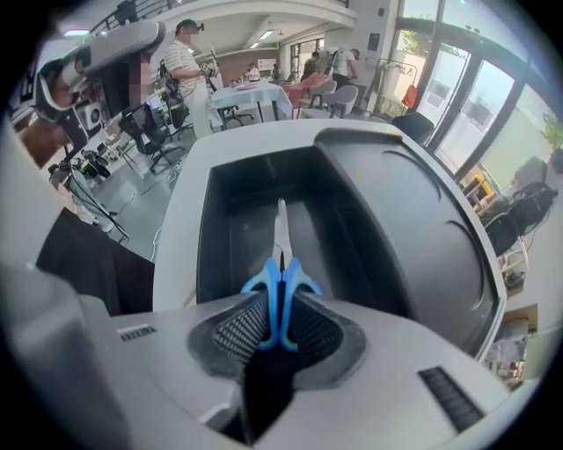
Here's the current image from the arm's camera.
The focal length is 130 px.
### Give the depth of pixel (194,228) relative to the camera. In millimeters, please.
171 millimeters

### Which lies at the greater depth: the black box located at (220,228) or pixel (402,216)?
the black box located at (220,228)

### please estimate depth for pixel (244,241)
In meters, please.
0.159 meters

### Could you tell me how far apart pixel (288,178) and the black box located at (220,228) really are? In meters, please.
0.110 meters

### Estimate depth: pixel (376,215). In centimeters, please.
8.7 centimeters

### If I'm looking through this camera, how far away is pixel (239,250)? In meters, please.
0.154 meters

